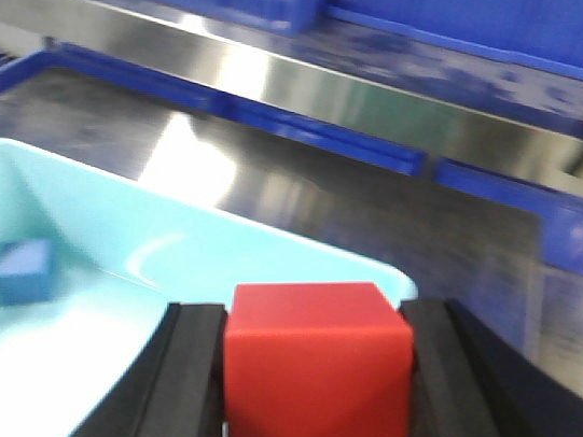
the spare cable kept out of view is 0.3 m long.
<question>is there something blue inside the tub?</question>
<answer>yes, there's a blue block in it.</answer>
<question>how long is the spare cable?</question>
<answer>the spare cable is 0.3 m long.</answer>
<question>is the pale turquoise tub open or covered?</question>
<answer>open, no lid on</answer>
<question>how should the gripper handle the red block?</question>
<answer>keep a steady grip on its two opposite sides so it doesn't slip.</answer>
<question>Farther one, the red cube near (320,365) or the small blue block near (23,270)?</question>
<answer>the small blue block</answer>
